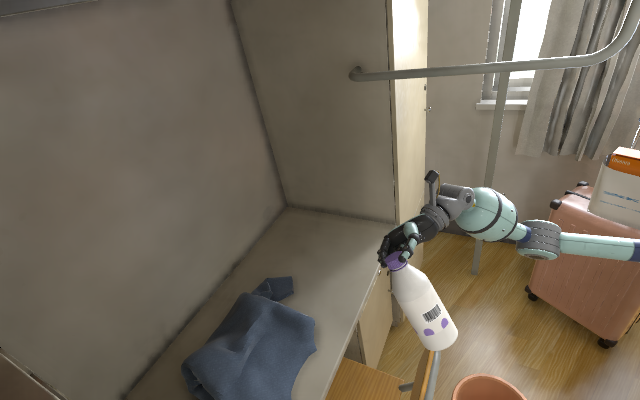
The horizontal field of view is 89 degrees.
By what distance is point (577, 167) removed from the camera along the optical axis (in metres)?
1.671

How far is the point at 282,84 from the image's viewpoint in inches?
46.19

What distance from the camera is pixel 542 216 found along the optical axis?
1907 millimetres

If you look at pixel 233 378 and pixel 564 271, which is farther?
pixel 564 271

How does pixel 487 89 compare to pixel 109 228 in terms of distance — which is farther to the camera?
pixel 487 89

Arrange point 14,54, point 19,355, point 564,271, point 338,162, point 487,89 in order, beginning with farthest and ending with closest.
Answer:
point 487,89 → point 564,271 → point 338,162 → point 19,355 → point 14,54

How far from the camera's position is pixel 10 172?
2.125ft

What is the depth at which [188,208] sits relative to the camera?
1.052 meters

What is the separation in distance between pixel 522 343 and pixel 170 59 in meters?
1.911

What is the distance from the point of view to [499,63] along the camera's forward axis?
2.515ft

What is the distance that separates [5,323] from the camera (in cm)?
67.3

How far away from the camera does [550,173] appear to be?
1.746m

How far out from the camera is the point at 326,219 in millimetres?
1425

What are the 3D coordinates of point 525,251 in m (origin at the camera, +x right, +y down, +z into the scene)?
(0.528, 0.132, 0.832)

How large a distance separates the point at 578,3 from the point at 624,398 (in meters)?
1.590

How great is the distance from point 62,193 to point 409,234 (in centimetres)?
77.3

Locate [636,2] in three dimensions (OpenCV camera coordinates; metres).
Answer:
(0.596, -0.372, 0.610)

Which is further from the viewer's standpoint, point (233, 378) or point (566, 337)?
point (566, 337)

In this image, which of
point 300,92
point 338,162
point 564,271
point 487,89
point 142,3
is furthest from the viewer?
point 487,89

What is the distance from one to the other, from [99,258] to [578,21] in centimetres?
182.4

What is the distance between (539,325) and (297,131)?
1.546m

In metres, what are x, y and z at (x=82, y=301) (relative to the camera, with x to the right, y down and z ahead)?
(-0.588, 0.251, 0.801)

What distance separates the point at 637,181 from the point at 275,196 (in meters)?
1.358
